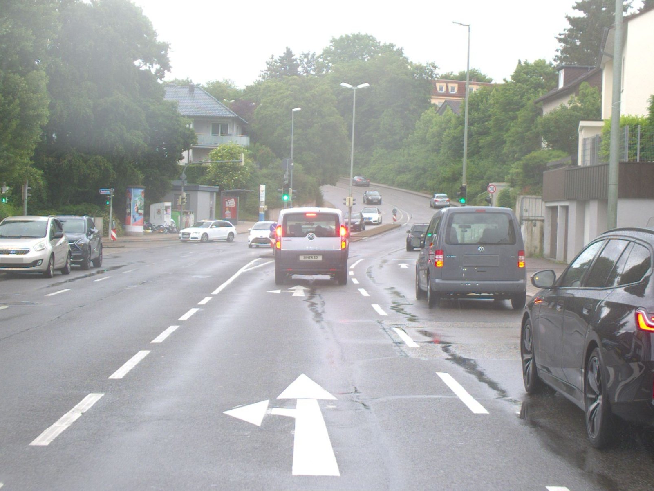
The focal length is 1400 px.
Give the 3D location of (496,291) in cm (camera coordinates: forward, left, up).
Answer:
(2414, -291, -78)

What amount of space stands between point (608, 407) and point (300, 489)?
1909 mm

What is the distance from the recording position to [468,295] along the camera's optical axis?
25.0 metres

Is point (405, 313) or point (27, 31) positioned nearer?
point (405, 313)

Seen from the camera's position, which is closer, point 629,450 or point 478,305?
point 629,450

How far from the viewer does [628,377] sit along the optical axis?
8343 mm

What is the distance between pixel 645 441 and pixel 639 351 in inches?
21.0

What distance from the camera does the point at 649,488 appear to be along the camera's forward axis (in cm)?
825

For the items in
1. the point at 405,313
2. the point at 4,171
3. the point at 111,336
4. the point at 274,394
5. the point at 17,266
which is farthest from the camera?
the point at 4,171

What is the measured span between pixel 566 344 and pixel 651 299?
0.57 metres

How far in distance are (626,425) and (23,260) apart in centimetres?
2872

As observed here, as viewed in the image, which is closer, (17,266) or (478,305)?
(478,305)

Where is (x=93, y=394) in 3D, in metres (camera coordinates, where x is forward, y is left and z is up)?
(12.20, 2.04, -1.29)

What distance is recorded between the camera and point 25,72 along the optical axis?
47882 mm

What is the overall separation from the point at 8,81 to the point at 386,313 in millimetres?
27099

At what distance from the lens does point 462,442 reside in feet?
32.2

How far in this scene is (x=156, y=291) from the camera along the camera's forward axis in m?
29.2

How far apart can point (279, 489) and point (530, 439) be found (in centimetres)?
269

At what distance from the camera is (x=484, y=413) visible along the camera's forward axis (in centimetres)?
1140

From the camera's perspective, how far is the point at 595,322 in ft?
27.1

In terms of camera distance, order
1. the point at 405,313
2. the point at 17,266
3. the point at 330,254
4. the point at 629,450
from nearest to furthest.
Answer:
1. the point at 629,450
2. the point at 405,313
3. the point at 330,254
4. the point at 17,266

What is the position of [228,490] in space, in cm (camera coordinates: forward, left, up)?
(803, 56, -140)

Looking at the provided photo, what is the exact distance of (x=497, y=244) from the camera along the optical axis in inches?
953
